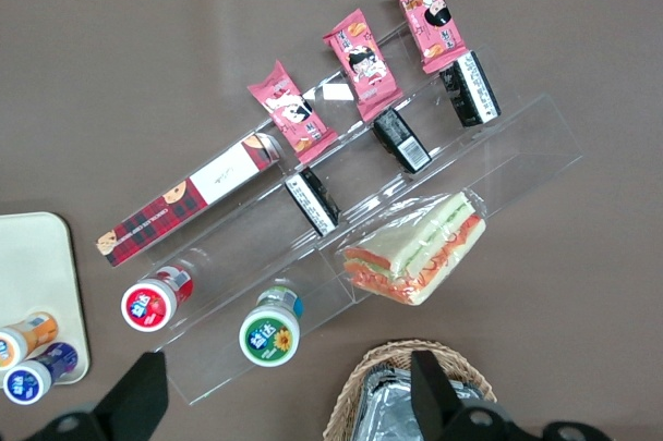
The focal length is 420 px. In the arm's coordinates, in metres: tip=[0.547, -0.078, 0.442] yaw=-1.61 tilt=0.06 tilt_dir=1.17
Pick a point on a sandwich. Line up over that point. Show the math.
Sandwich: pixel (418, 250)
Going straight down, the gripper lands at: (328, 229)
Gap right in the image ≈ 0.082 m
Gap up in the image ≈ -0.006 m
Image right, in the arm's axes = (cos(yaw), sin(yaw)) = (cos(-1.61), sin(-1.61)) = (-0.039, -0.999)
Image up, in the arm's axes = (-sin(yaw), cos(yaw)) = (0.999, -0.039)
Move = gap right · image right + gap up · image up = 0.082 · (-0.039, -0.999) + (-0.006) · (0.999, -0.039) = (-0.009, -0.082) m
New position = tip + move = (0.547, -0.078) + (-0.009, -0.082) = (0.538, -0.160) m
Length of the move = √((-0.009)² + (-0.082)²) = 0.082 m
Already lined up (within 0.02 m)? 0.082 ≥ 0.02, so no
